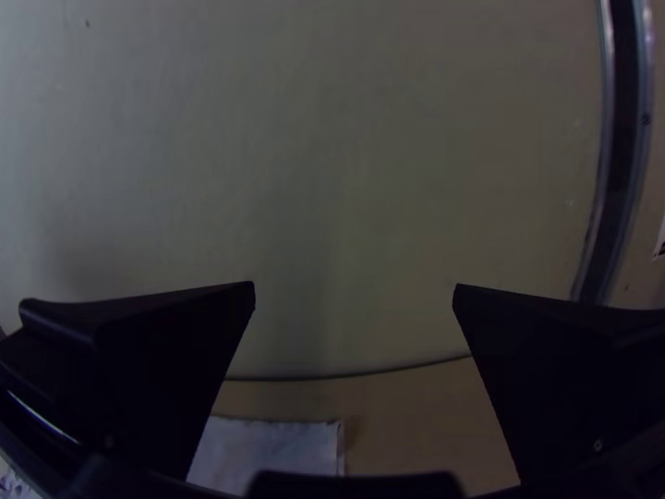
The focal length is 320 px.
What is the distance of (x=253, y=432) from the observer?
38.7 centimetres

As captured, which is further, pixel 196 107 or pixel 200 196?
pixel 200 196

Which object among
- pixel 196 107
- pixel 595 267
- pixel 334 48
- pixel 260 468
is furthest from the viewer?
pixel 595 267

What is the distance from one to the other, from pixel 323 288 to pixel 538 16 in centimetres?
42.6

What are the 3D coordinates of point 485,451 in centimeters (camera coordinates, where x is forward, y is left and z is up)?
(30.9, -18.4, -26.4)

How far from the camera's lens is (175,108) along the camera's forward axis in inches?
11.63

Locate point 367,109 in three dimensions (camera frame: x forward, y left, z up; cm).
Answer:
(29.6, -3.4, 14.0)

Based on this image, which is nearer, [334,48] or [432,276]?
[334,48]

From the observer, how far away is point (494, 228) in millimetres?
359

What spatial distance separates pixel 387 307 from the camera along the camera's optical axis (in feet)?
1.36

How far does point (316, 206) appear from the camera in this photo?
13.74 inches

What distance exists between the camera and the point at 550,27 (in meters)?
0.23

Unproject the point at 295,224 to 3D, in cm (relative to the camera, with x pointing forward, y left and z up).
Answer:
(36.0, 4.3, 2.9)

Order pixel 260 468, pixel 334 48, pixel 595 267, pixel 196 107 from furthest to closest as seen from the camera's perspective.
pixel 595 267 > pixel 260 468 > pixel 196 107 > pixel 334 48

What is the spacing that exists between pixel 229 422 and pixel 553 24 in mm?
675

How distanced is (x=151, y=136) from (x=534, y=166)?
459mm

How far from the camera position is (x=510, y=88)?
274mm

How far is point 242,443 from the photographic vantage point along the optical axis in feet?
1.22

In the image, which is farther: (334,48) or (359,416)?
(359,416)

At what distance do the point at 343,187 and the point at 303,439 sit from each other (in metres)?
0.33

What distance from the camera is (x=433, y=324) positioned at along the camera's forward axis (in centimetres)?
43.3

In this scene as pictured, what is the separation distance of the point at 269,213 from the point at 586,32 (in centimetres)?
46.0

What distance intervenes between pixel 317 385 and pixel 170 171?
36.2cm
